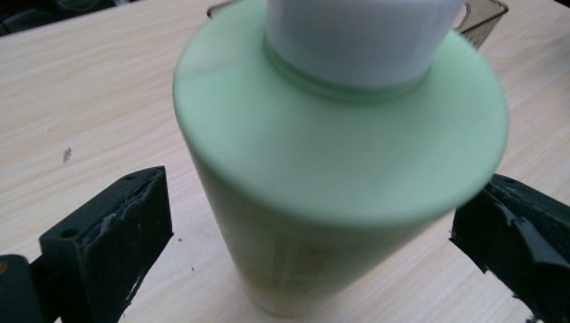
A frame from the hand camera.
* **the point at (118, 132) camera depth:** 0.28 metres
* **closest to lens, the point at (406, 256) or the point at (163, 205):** the point at (163, 205)
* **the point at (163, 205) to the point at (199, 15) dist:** 0.38 metres
